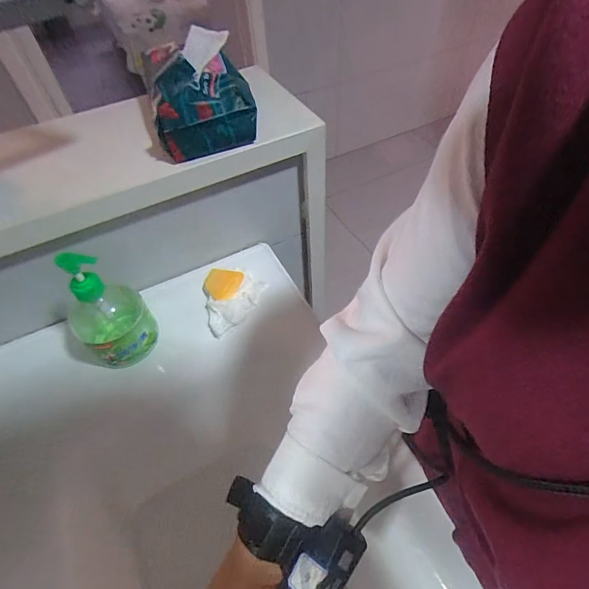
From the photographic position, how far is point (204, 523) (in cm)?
47.5

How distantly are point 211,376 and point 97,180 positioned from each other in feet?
0.919

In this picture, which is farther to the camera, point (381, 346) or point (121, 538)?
point (121, 538)

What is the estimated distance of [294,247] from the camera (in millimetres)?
652

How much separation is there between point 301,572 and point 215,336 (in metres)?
0.305

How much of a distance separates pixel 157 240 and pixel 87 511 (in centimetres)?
34.6

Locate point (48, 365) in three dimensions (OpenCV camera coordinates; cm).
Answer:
(-30.6, 8.8, 46.6)

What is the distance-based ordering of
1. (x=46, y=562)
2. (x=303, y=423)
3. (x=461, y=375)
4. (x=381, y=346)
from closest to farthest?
(x=461, y=375)
(x=381, y=346)
(x=303, y=423)
(x=46, y=562)

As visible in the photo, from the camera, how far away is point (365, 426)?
0.928ft

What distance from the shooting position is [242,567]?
278mm

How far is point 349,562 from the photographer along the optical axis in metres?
0.260

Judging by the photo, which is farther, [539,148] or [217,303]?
[217,303]

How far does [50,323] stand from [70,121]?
0.929ft

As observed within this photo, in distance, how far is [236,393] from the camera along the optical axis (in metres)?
0.501

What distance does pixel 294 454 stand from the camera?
291 millimetres

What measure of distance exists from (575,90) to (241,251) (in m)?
0.499

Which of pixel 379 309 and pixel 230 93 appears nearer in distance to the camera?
pixel 379 309

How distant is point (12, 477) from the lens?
1.348ft

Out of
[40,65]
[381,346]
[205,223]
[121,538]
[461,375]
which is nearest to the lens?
[461,375]

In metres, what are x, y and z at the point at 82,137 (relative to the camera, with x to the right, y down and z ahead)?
(-0.281, -0.208, 0.497)

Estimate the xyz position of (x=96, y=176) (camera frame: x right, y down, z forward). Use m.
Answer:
(-0.242, -0.144, 0.459)

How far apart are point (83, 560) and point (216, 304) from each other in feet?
1.065

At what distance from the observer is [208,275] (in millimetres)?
544
